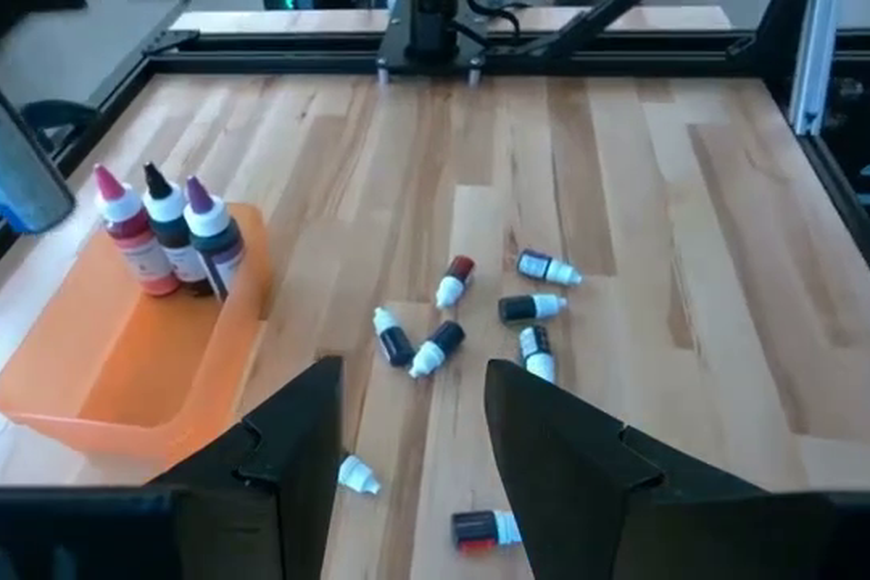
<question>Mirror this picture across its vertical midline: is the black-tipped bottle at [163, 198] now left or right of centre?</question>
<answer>right</answer>
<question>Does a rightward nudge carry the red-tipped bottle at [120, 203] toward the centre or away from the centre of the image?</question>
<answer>toward the centre</answer>
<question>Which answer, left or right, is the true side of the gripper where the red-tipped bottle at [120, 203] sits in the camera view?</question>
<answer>left</answer>
